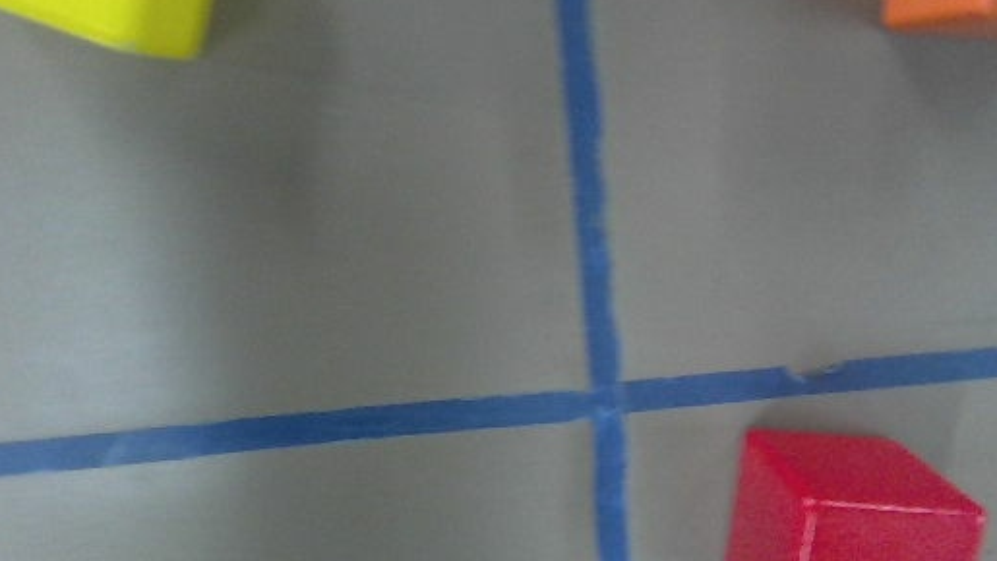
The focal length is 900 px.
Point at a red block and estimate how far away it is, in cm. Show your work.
Position in the image: (854, 542)
Opposite edges: (731, 542), (974, 560)
Size in pixels = √((974 − 731)² + (560 − 542)²) = 244 px
Physical size ≈ 7.4 cm
Distance from the camera = focal length × physical size ÷ size in pixels = 900 × 7.4 ÷ 244 = 27.3 cm
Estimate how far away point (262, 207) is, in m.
0.268
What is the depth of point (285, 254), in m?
0.273
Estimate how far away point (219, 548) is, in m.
0.295
